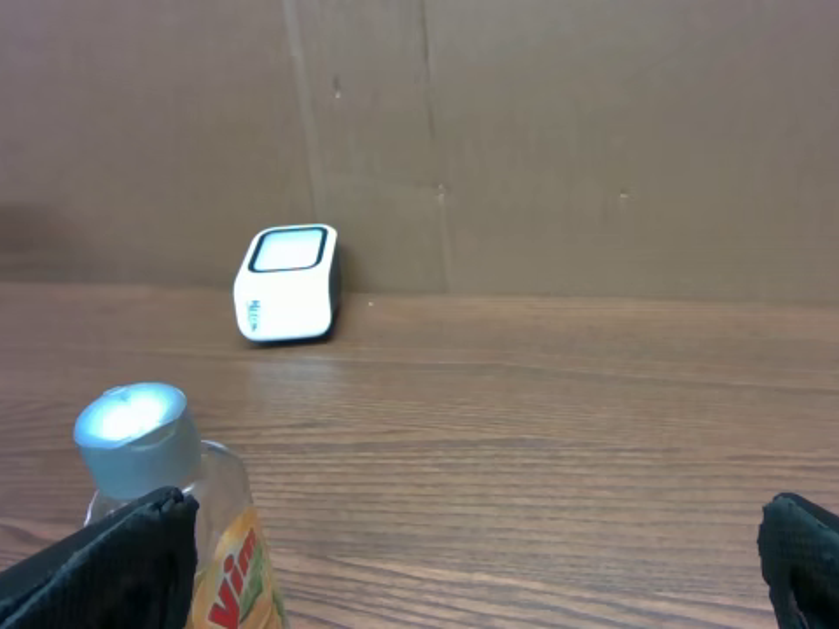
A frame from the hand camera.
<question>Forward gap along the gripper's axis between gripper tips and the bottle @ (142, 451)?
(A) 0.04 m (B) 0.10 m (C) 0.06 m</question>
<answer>(C)</answer>
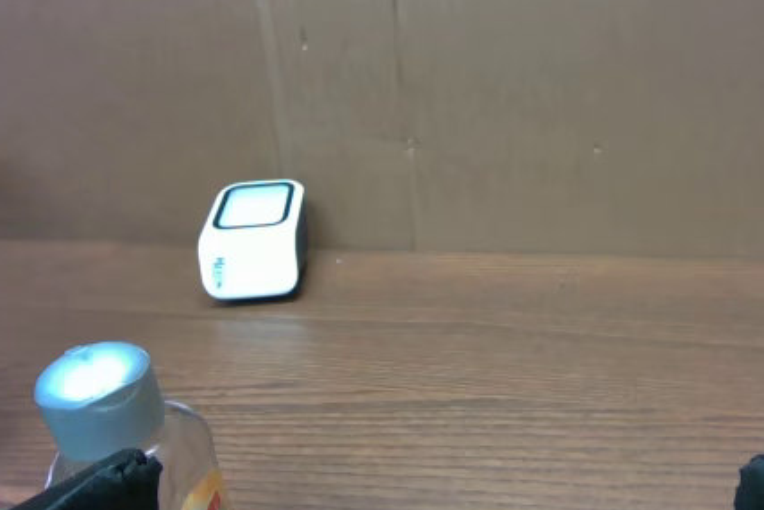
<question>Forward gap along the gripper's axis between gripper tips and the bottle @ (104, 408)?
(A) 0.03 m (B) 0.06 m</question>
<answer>(B)</answer>
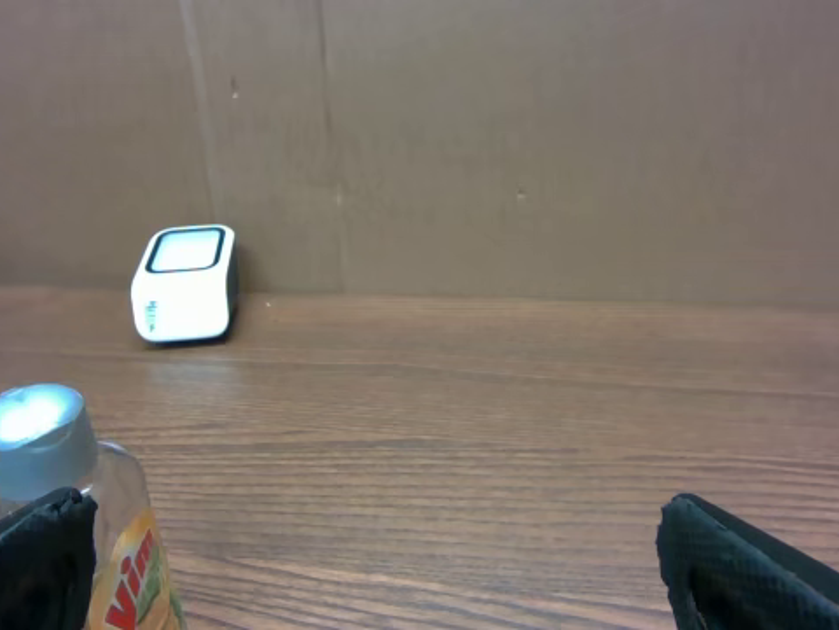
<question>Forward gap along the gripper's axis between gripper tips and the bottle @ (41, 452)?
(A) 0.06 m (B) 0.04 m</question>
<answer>(A)</answer>
